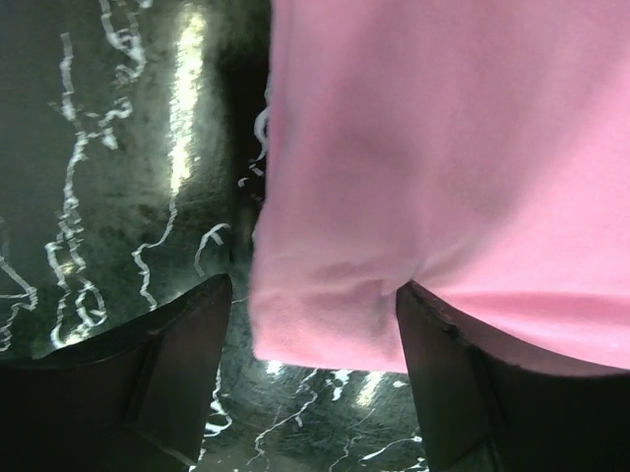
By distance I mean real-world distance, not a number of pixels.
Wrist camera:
As the crow flies, pixel (38, 15) to pixel (538, 301) is twenty centimetres.
Seen from the camera, pixel (306, 332) lies at a depth of sixteen centimetres.
The camera is separated from pixel (538, 301) by fifteen centimetres.
From where the picture was taken, pixel (88, 204) is about fourteen centimetres away.
